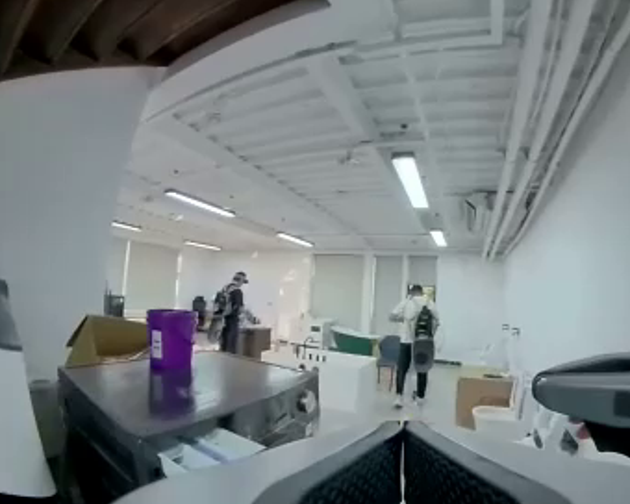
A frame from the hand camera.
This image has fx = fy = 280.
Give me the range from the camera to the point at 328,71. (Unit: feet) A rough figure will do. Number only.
5
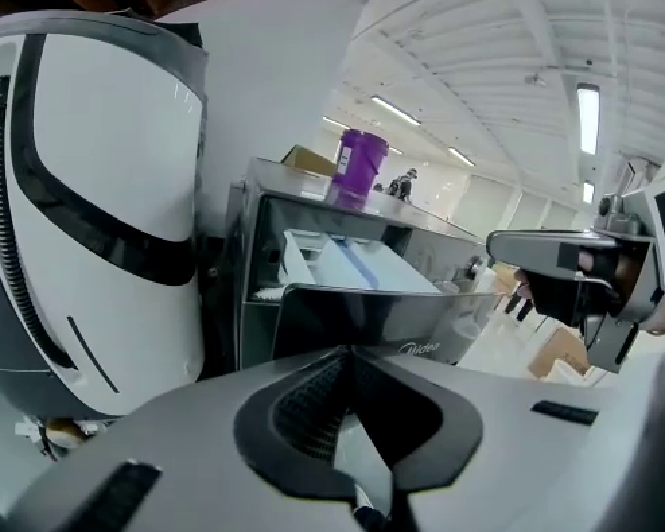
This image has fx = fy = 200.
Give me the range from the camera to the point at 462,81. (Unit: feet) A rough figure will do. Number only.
6
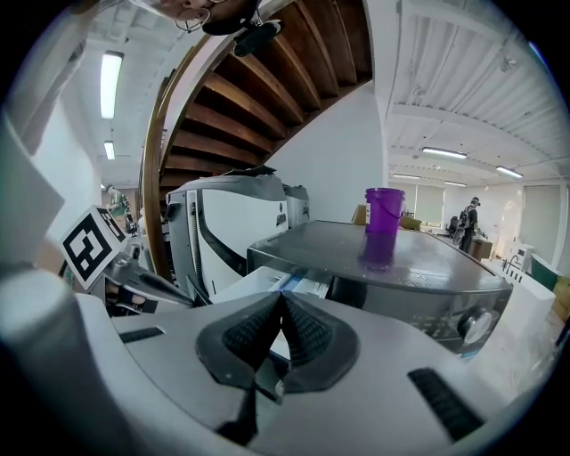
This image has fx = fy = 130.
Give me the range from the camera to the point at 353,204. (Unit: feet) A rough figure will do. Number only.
5
